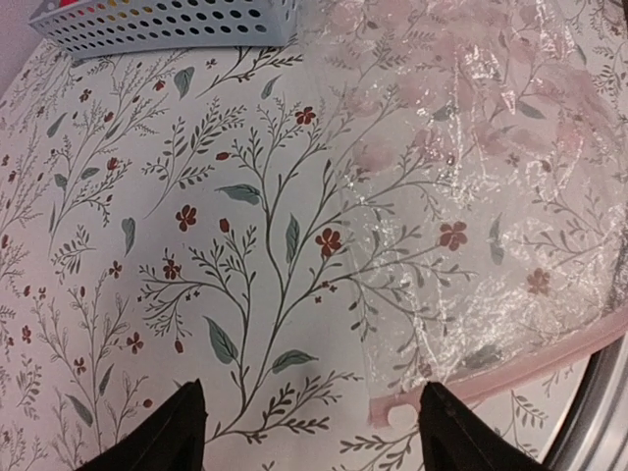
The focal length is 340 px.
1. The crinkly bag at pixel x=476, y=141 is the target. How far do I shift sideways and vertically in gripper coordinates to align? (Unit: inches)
4.2 in to the right and 2.2 in up
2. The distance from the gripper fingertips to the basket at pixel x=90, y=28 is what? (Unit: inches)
13.4 in
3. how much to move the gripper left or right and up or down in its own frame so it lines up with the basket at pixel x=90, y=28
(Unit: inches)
8.1 in to the left and 6.3 in up
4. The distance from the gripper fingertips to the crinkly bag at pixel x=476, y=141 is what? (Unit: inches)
7.2 in
